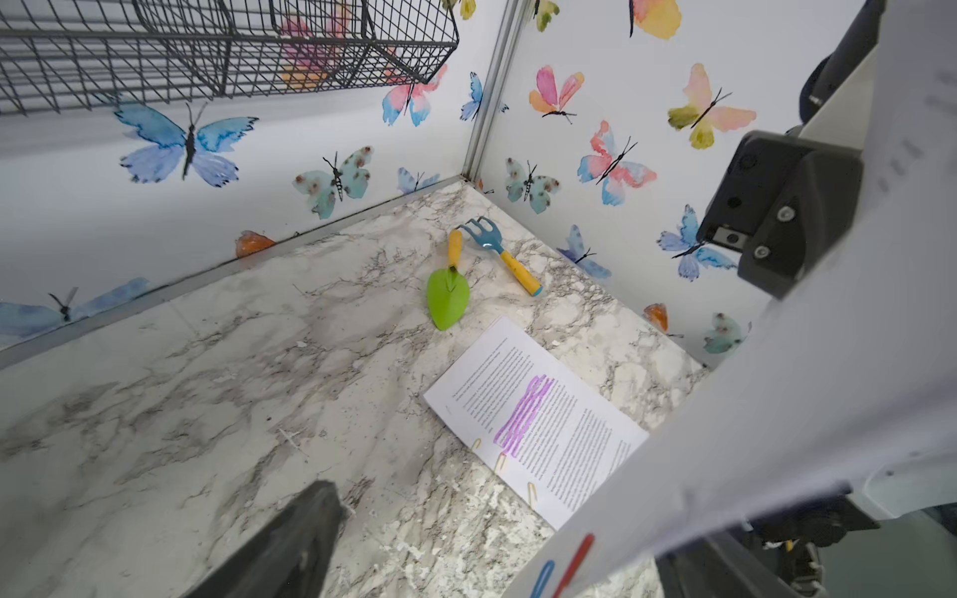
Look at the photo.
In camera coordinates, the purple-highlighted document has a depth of 467 millimeters.
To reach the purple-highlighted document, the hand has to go right.
